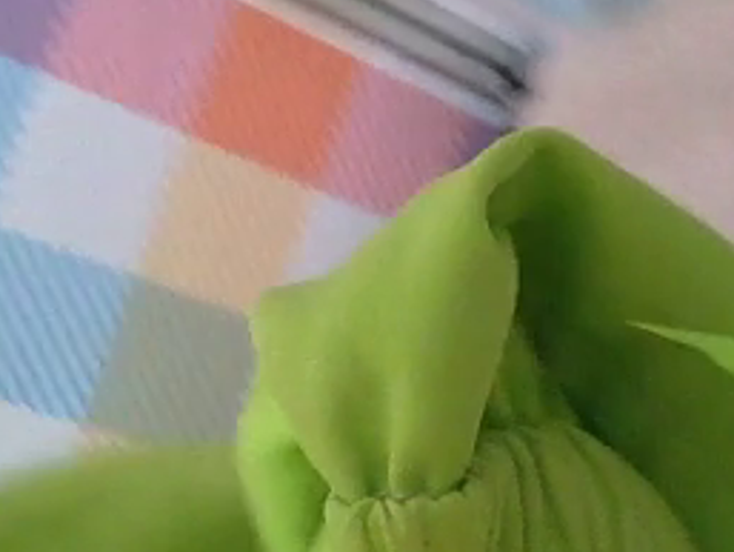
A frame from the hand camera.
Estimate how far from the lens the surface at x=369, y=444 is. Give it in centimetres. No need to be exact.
Estimated at 10 centimetres.
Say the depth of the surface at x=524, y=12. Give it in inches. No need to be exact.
The depth is 25 inches.
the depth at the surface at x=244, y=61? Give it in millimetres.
That's 662 millimetres.
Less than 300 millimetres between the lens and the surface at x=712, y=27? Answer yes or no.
no
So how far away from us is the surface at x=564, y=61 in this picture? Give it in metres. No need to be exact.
I'd estimate 0.63 metres.
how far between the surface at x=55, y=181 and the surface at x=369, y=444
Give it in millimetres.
About 546 millimetres apart.
